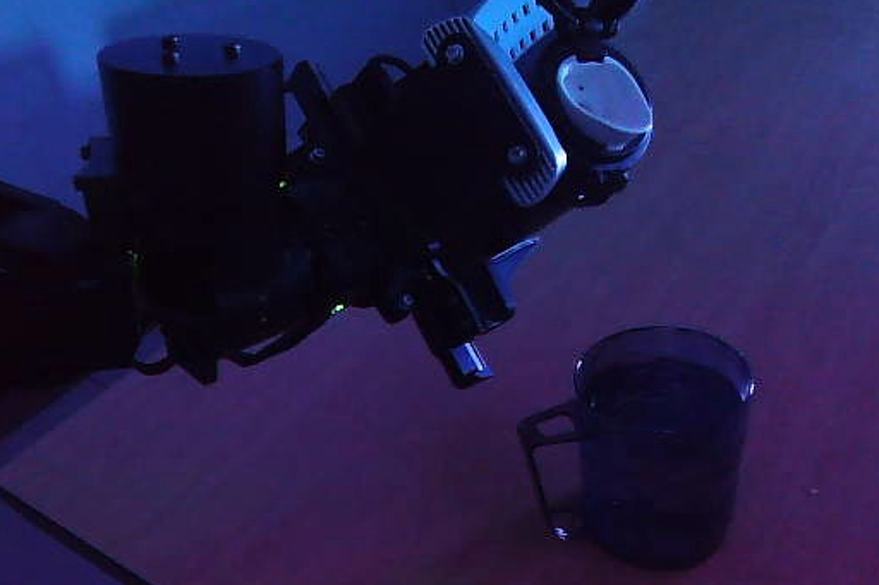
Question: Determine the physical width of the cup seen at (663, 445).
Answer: about 10.0 centimetres

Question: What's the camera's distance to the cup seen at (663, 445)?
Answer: about 33.9 centimetres

